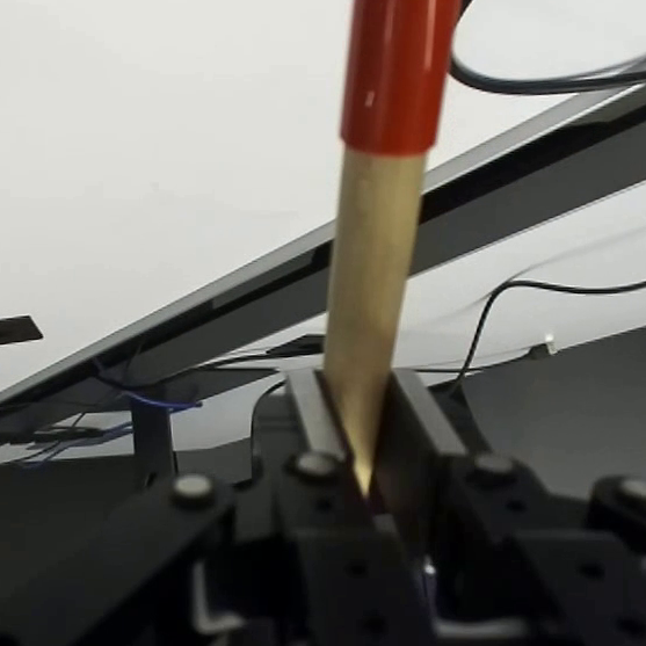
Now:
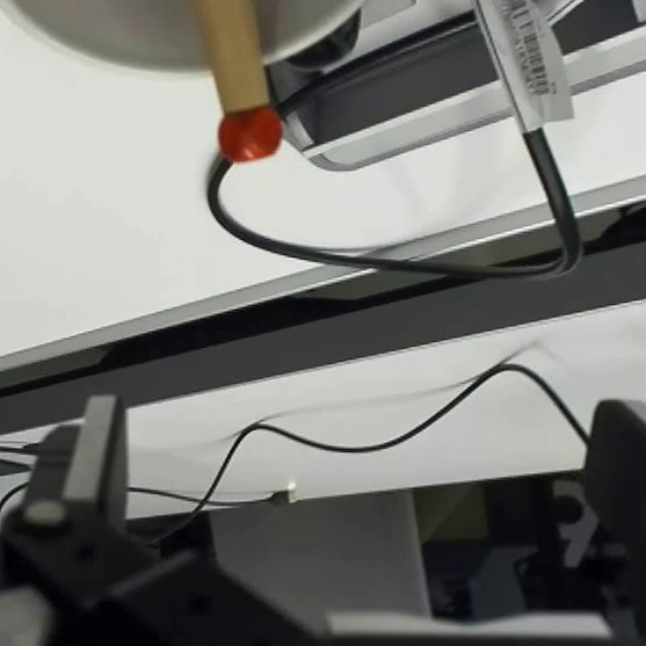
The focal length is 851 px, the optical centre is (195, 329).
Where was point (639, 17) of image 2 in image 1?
out of view
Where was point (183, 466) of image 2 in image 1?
[434, 339]
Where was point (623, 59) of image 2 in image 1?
out of view
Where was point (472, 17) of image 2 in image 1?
out of view
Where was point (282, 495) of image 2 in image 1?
[540, 349]
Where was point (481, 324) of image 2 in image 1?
out of view
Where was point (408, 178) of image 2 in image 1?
out of view
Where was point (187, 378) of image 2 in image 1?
[426, 252]
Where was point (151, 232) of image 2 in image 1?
hidden
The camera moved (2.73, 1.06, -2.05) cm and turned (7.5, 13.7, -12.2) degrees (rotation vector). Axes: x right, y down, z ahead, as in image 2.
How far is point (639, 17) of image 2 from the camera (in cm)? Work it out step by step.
Match in image 1: out of view, so can't triangulate
Depth by eye ≈ 31.6 cm
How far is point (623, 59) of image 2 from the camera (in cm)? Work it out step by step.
Match in image 1: out of view, so can't triangulate
Depth by eye ≈ 33.8 cm
